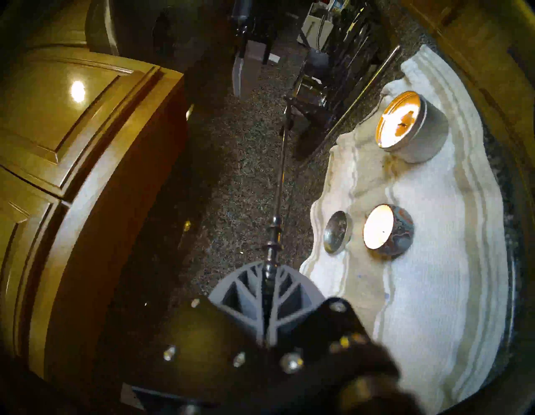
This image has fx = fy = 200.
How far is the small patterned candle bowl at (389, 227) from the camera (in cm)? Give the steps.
Actual span ≈ 5.8 cm
Edge pixels: (383, 255), (394, 205)
Apparent span = sqrt((394 - 383)^2 + (255 - 205)^2) = 51 px
Depth = focal length * actual span / apparent span = 200 * 5.8 / 51 = 22.7 cm
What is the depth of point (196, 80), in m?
0.884
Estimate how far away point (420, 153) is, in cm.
22.1
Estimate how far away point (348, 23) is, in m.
0.695
